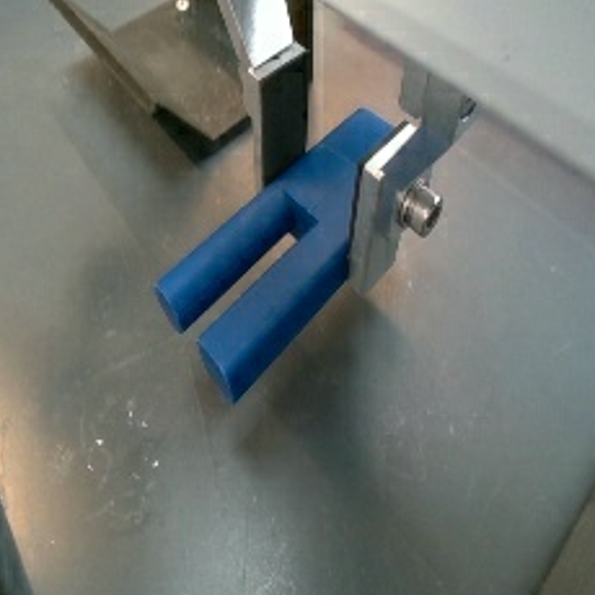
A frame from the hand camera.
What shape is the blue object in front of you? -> It is shaped like a U or a two-pronged fork.
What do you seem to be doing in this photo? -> Holding a blue part above a surface
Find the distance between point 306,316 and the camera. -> ~0.123 m.
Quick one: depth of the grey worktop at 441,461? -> ~0.149 m.
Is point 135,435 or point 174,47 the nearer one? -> Point 135,435.
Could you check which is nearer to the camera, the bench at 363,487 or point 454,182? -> The bench at 363,487.
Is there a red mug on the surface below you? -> No, there is no red mug in view.
